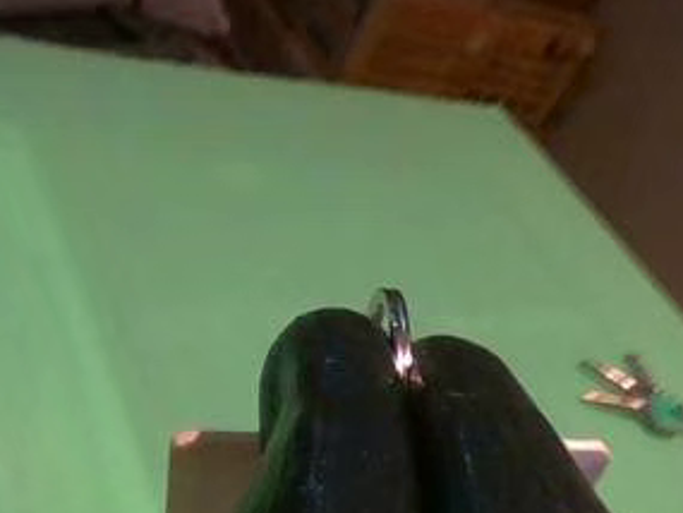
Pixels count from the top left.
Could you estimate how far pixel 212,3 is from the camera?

83.4 centimeters

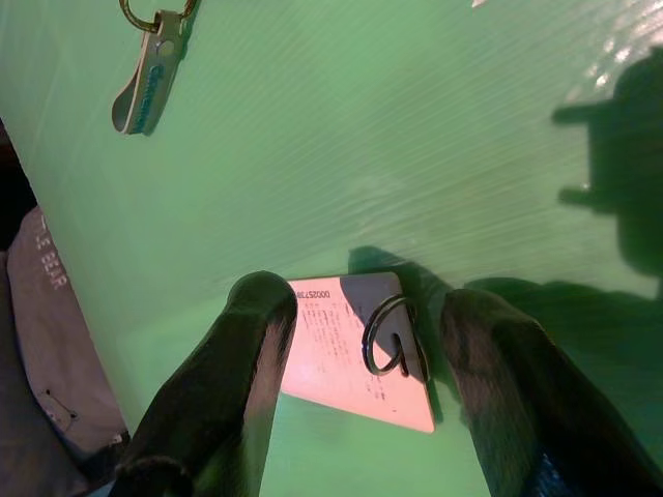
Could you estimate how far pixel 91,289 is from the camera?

35.8 centimeters

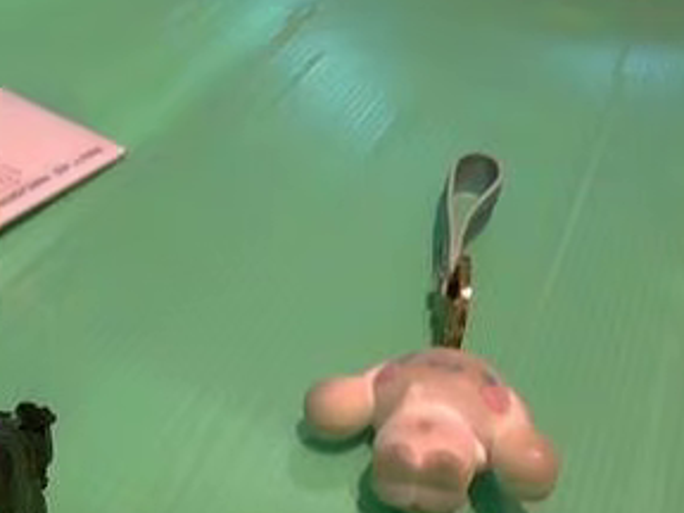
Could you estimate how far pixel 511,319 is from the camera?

26.0 centimeters

